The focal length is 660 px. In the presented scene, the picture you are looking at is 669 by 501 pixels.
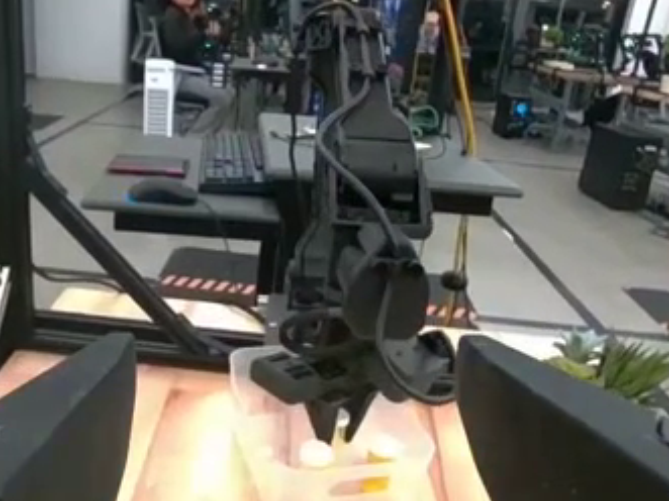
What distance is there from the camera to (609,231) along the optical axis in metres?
4.44

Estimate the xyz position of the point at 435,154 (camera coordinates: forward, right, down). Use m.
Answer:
(1.378, 0.200, -0.196)

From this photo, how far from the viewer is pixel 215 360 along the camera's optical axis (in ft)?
2.51

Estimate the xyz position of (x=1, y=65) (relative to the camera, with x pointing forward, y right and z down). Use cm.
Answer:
(63.0, -34.2, -19.1)

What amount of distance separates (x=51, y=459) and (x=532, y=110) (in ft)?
20.27

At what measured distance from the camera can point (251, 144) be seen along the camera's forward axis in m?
1.47

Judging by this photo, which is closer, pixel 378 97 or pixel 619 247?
pixel 378 97

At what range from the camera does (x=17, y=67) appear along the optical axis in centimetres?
64.1

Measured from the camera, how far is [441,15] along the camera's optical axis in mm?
1318

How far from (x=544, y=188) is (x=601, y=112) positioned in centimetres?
83.5

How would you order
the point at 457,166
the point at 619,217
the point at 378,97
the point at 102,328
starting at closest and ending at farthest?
the point at 378,97
the point at 102,328
the point at 457,166
the point at 619,217

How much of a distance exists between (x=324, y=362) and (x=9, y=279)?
0.41 meters

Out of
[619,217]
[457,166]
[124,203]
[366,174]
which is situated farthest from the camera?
[619,217]

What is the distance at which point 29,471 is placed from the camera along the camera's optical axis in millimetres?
60

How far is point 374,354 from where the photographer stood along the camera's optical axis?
534mm

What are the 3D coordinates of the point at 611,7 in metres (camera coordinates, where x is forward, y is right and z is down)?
(5.480, 2.150, -1.922)

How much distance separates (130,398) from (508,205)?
15.785 feet

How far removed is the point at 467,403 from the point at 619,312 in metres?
3.39

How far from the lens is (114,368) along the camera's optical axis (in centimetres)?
8.7

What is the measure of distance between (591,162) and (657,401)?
4718 mm

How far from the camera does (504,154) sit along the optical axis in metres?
5.83

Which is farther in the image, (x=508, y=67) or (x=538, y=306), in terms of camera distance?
(x=508, y=67)

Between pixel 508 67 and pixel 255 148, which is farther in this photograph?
pixel 508 67
